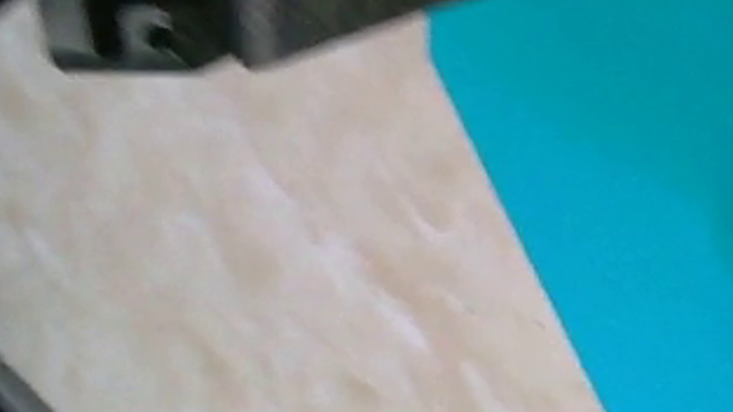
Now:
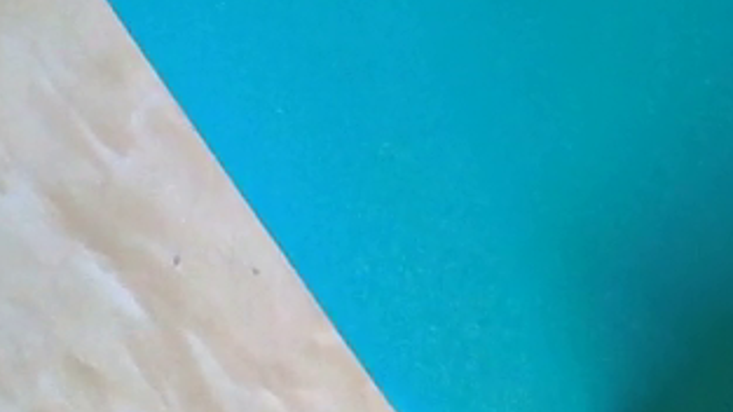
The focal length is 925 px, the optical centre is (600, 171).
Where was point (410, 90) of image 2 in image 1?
[701, 216]
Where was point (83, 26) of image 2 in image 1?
[427, 136]
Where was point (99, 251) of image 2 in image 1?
[399, 297]
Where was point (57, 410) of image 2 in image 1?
out of view
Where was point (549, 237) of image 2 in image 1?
out of view
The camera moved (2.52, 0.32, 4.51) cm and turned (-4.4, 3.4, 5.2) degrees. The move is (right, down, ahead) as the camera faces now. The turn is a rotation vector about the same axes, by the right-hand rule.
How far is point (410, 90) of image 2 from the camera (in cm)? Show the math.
Match in image 1: (701, 216)
Lens distortion: small
Corrected for the turn = (701, 216) rotated by (4.4, -3.4, -5.2) degrees = (646, 138)
Parallax in x = 646 - 410 = 236 px
Pixels from centre = 646 - 600 = 46 px
Depth = (focal length * move right - pixels from centre * move ahead) / parallax = (925 * 2.52 - 46 * 4.51) / 236 = (2331 - 207.46) / 236 = 2123.54 / 236 = 9.0 cm
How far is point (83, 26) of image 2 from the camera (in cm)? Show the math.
Match in image 1: (427, 136)
Lens distortion: small
Corrected for the turn = (427, 136) rotated by (4.4, -3.4, -5.2) degrees = (363, 82)
Parallax in x = 363 - 83 = 280 px
Pixels from centre = 363 - 600 = -237 px
Depth = (focal length * move right - pixels from centre * move ahead) / parallax = (925 * 2.52 - (-237) * 4.51) / 280 = (2331 - (-1068.87)) / 280 = 3399.87 / 280 = 12.1 cm
